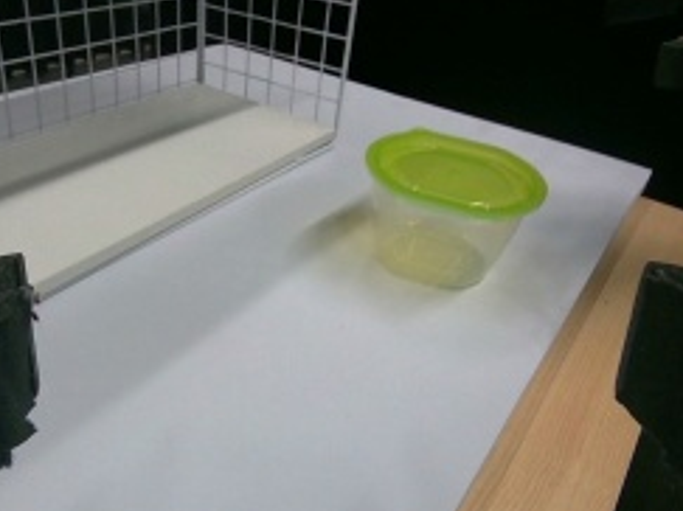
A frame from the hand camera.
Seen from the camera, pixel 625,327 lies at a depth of 40 cm.
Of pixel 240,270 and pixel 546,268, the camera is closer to pixel 240,270.
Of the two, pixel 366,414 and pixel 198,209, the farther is pixel 198,209.
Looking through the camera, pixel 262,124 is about 51 cm away.
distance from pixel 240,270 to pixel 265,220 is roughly 6 cm
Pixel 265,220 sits 40 cm from the camera.
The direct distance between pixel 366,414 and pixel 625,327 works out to 21 cm.
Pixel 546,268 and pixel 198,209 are 23 cm apart.
